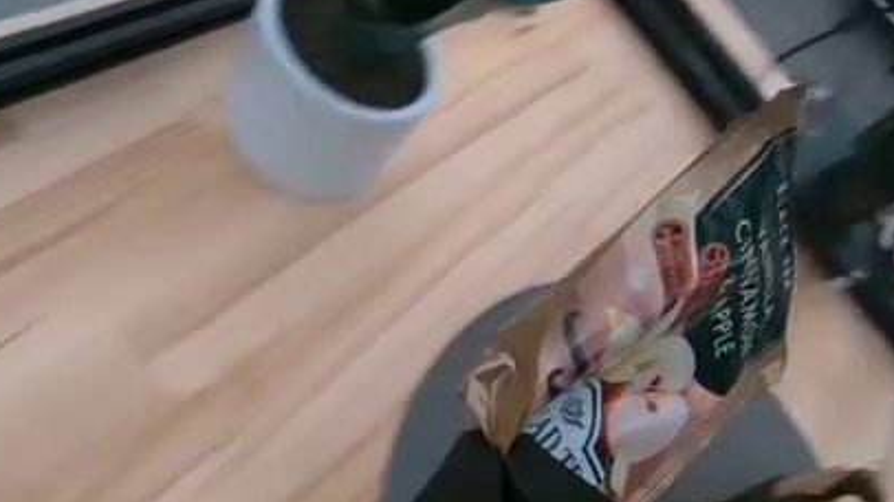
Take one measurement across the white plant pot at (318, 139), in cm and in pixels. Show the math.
Real span: about 8.8 cm
Opposite edges: (249, 26), (395, 149)
Apparent span = sqrt((395 - 249)^2 + (149 - 26)^2) = 191 px
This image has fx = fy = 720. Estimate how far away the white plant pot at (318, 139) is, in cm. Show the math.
Distance from the camera = focal length * real span / apparent span = 720 * 8.8 / 191 = 33.2 cm
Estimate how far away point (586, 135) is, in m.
0.533
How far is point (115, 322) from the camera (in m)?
0.309
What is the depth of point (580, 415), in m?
0.109
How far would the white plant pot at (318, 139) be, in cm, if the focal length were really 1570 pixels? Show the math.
Distance from the camera = focal length * real span / apparent span = 1570 * 8.8 / 191 = 72.3 cm
